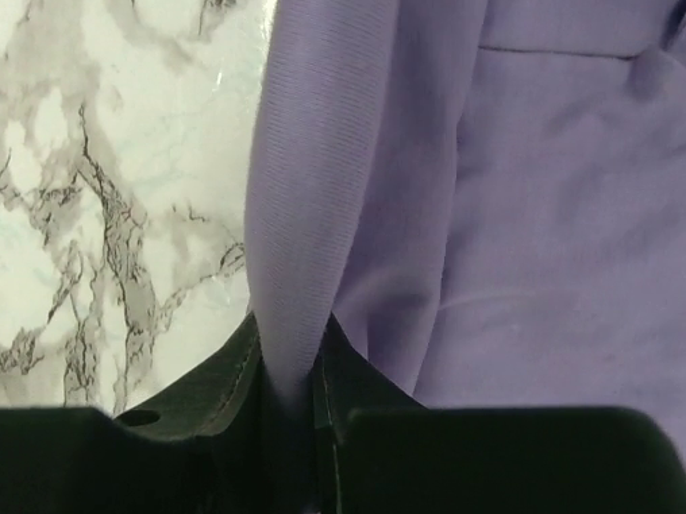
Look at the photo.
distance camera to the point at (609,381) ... 0.17 metres
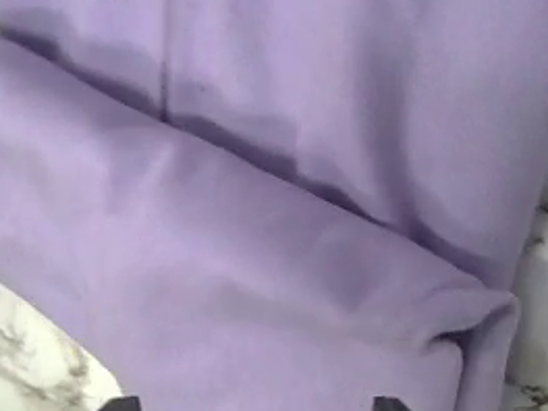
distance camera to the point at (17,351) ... 0.40 metres
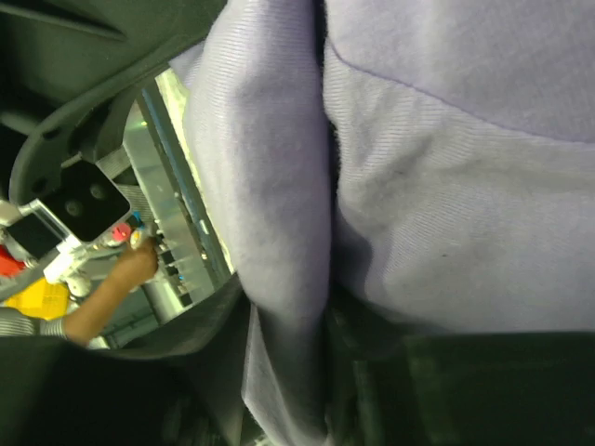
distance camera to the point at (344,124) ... 0.08 metres
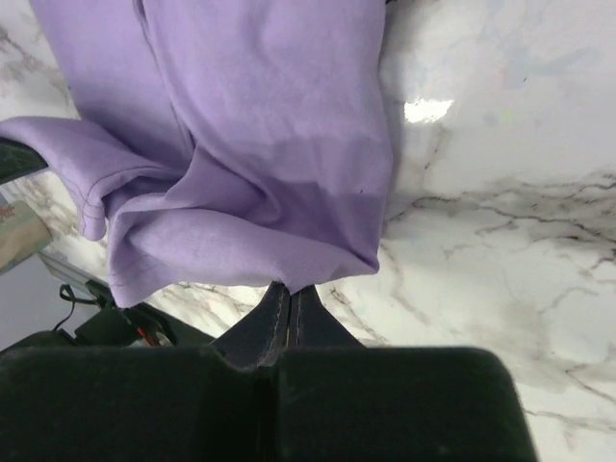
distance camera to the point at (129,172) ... 0.20 metres
